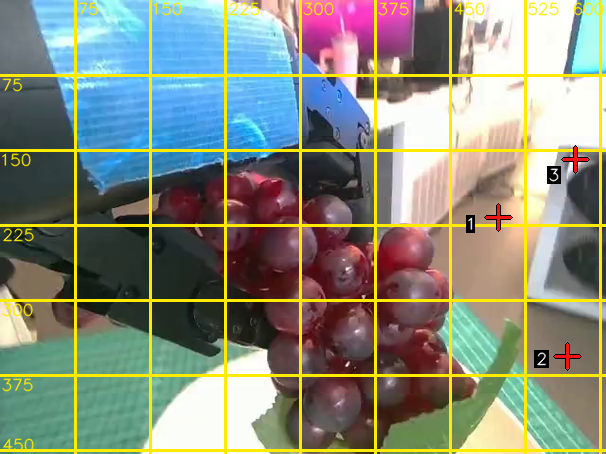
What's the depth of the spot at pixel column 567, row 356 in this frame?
Approximately 1.26 m.
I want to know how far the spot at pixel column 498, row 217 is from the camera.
I'd say 2.23 m.
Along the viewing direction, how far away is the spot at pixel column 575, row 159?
0.97 m or so.
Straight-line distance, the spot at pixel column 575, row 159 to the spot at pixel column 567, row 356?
It's about 0.71 m.
